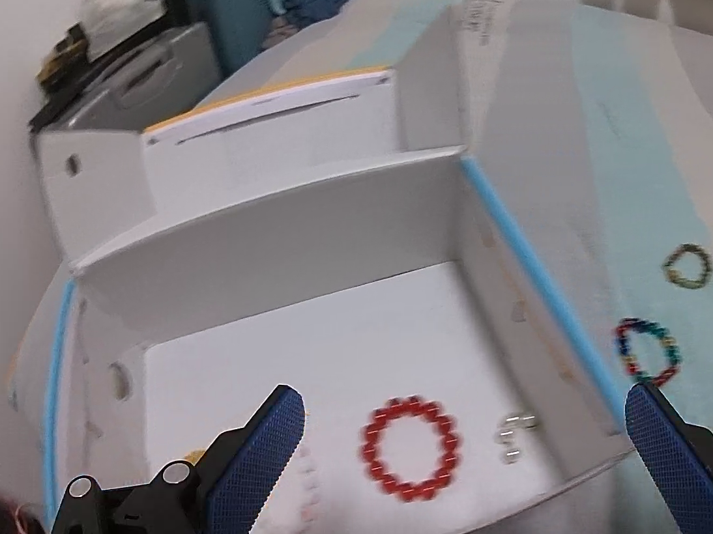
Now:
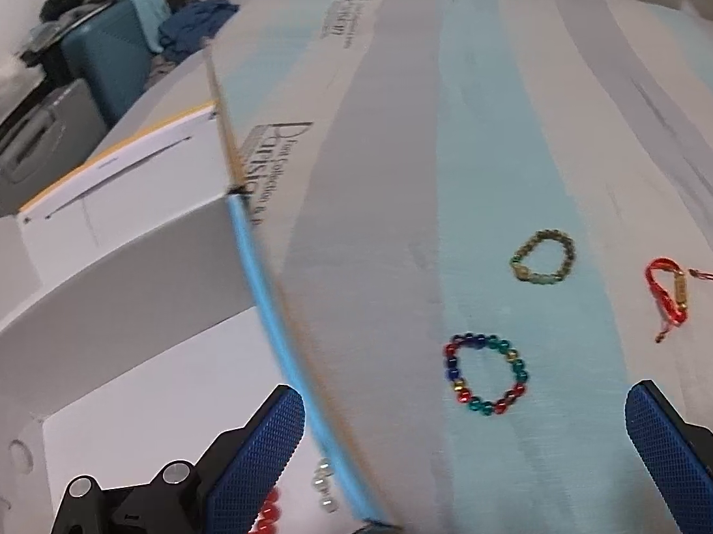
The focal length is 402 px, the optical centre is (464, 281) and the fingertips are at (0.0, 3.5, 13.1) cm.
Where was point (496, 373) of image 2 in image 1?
[654, 355]
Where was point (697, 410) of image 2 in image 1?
out of view
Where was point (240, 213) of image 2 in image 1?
[482, 173]
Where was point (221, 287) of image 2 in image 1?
[415, 241]
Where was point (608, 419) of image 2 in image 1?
out of view
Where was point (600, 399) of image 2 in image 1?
out of view
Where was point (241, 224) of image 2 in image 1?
[487, 183]
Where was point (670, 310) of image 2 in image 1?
out of view
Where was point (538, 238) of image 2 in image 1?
[682, 249]
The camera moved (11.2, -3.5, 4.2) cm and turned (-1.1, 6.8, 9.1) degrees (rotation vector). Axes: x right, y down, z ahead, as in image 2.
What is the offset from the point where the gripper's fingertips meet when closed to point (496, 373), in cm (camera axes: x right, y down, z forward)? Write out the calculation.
In image 1: (654, 355)
Lens distortion: too large to triangulate
Estimated depth ≈ 29.7 cm
Right of the camera ≈ 2.5 cm
Down from the camera ≈ 7.0 cm
Offset = (right, down, depth) - fingertips = (2.5, 7.0, 29.7) - (0.0, 3.5, 13.1) = (2.5, 3.5, 16.6) cm
Is that point where the fingertips would close? no
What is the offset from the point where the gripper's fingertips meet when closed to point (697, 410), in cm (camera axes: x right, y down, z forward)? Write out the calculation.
In image 1: out of view, so can't triangulate
Estimated depth ≈ 27.6 cm
Right of the camera ≈ 19.1 cm
Down from the camera ≈ 10.6 cm
Offset = (right, down, depth) - fingertips = (19.1, 10.6, 27.6) - (0.0, 3.5, 13.1) = (19.1, 7.1, 14.5) cm
Is that point where the fingertips would close? no
